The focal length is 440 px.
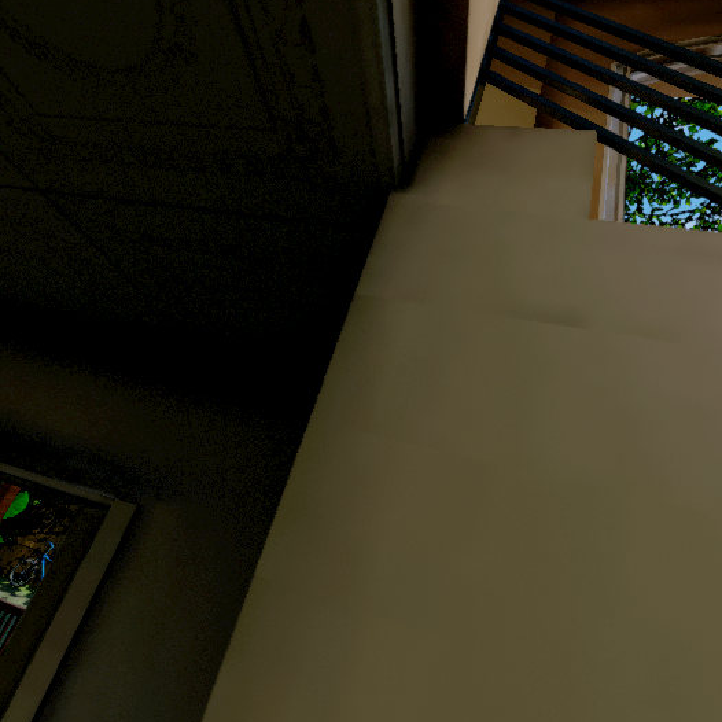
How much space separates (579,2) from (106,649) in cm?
415

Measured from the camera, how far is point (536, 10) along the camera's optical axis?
2.72 m

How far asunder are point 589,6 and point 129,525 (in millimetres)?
3807

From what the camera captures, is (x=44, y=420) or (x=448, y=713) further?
(x=44, y=420)

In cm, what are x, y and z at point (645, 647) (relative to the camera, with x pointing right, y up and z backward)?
(31, -31, -46)

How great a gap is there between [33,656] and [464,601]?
66.7 inches

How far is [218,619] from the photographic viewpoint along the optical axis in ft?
4.77

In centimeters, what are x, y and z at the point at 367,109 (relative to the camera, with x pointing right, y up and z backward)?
(1, 40, -71)

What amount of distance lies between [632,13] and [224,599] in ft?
12.4

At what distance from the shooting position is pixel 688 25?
2.51m

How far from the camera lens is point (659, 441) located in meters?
0.55

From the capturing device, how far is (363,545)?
55cm

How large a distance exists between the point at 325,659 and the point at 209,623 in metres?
1.18

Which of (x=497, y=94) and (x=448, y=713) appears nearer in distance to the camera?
(x=448, y=713)

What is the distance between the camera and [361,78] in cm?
67

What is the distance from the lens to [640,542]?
0.50 metres

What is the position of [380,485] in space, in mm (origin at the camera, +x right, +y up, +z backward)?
(28, -166, -584)

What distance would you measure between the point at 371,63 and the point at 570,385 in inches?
21.5

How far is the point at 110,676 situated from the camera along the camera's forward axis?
1.43 metres

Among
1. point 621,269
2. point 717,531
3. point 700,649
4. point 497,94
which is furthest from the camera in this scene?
point 497,94

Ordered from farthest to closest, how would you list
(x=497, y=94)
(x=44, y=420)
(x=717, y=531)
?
1. (x=497, y=94)
2. (x=44, y=420)
3. (x=717, y=531)

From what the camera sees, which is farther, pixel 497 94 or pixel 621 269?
pixel 497 94

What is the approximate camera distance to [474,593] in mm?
509
